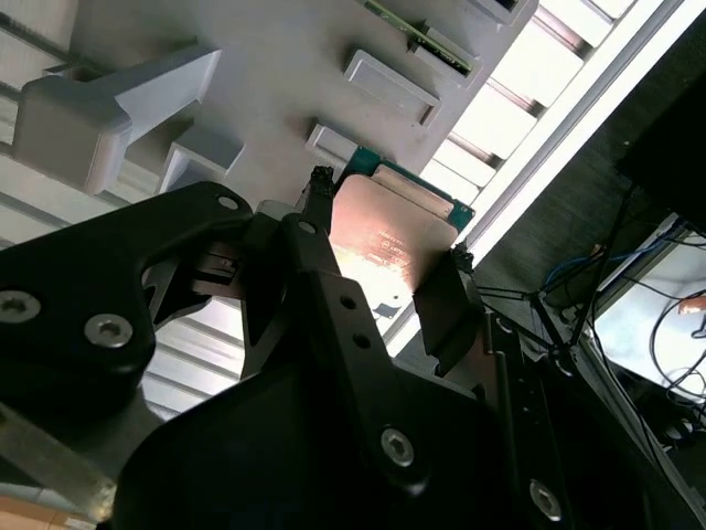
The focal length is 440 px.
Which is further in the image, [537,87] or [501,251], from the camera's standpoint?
[501,251]

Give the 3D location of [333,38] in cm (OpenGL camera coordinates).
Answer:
(-1.0, 12.7, -24.5)

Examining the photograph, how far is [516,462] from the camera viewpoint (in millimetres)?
71

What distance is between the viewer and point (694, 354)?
1.36m

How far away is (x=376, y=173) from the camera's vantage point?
0.13 meters

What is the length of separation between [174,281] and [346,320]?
0.05m

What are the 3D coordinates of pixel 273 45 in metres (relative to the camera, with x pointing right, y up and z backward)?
(-0.044, 0.124, -0.248)

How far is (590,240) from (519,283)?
24.1 cm

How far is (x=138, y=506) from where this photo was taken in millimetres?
50

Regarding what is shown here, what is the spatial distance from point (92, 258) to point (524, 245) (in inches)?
53.63

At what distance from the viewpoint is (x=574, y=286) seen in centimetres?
131.3

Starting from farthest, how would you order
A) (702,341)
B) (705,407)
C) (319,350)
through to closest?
(705,407), (702,341), (319,350)

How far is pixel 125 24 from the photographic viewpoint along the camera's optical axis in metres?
0.24

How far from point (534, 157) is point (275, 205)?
227mm

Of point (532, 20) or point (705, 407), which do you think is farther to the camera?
point (705, 407)

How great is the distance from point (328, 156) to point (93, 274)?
8.39 inches

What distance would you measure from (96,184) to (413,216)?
0.11 meters

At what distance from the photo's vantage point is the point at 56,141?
0.14 m

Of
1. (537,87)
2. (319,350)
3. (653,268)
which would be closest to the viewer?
(319,350)

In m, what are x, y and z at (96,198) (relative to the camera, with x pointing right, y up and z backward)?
(-0.181, 0.046, -0.308)

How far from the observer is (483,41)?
0.24m

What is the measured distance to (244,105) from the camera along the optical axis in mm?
266

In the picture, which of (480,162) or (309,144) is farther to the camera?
(480,162)
